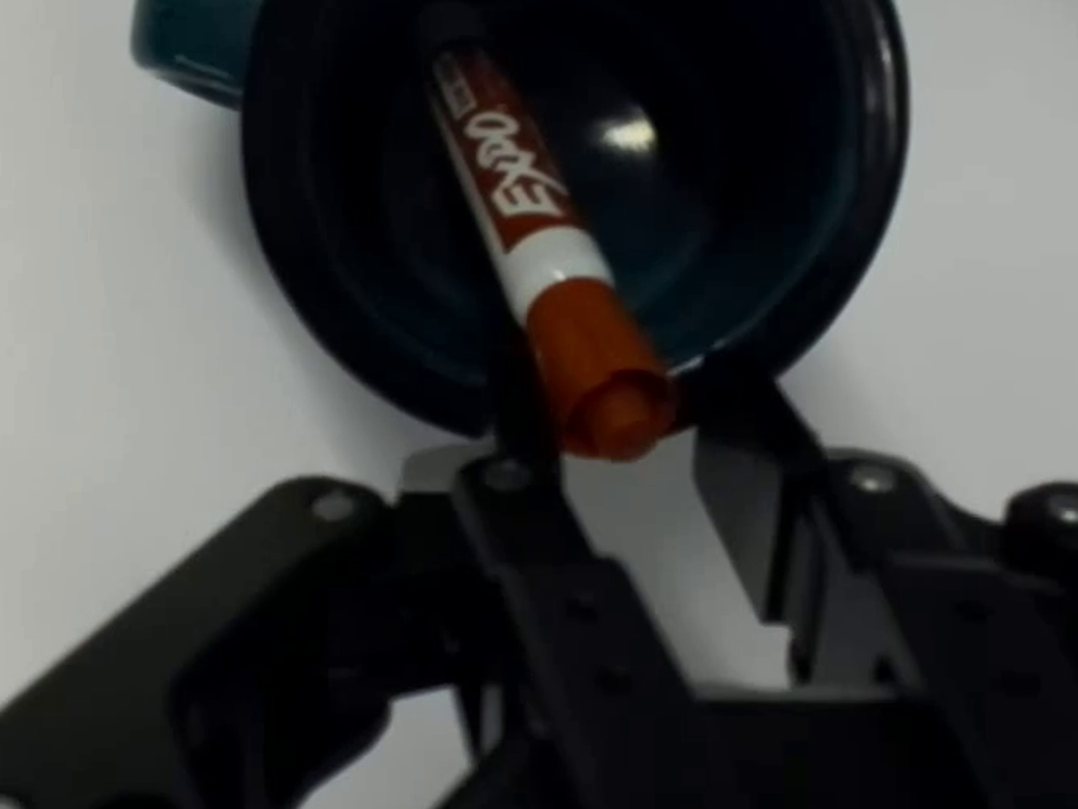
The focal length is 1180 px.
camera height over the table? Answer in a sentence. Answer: The camera is 10.7 inches above the table.
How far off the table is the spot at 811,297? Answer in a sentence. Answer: The spot at 811,297 is 3.6 inches above the table.
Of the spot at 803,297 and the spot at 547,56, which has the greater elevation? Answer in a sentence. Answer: Of the spot at 803,297 and the spot at 547,56, the spot at 803,297 is higher.
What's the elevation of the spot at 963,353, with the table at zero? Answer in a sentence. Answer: The spot at 963,353 is 0.0 inches above the table.
